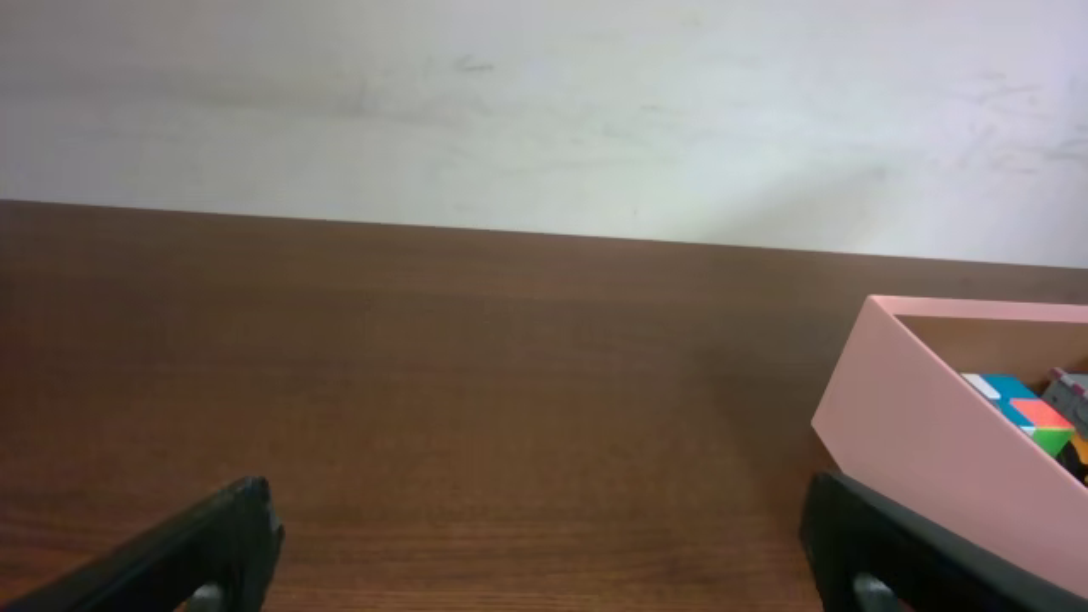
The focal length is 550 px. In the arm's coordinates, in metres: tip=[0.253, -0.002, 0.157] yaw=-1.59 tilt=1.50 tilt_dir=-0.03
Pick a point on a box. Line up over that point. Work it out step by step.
Box: at (912, 430)
Spot straight below the gripper: below the picture
Offset right in the picture ~ 0.205 m
Offset up in the picture ~ 0.153 m
Picture right, in the arm's axes = (cos(yaw), sin(yaw)) = (cos(-1.59), sin(-1.59)) = (-0.019, -1.000)
Picture up, in the arm's axes = (-sin(yaw), cos(yaw)) = (1.000, -0.019)
Move = offset right * picture right + offset up * picture up = 0.205 * (-0.019, -1.000) + 0.153 * (1.000, -0.019) = (0.149, -0.208) m
New position = tip + move = (0.253, -0.002) + (0.149, -0.208) = (0.402, -0.210) m
Length of the move = sqrt(0.149**2 + (-0.208)**2) = 0.256 m
Already lined up (within 0.02 m)? 0.256 >= 0.02, so no
